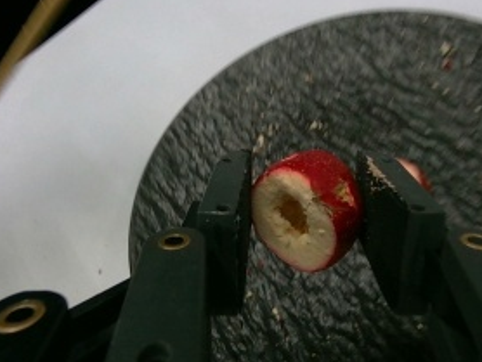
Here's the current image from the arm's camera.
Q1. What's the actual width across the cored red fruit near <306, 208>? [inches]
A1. about 1.1 inches

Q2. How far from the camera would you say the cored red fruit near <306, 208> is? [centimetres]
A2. about 9.2 centimetres

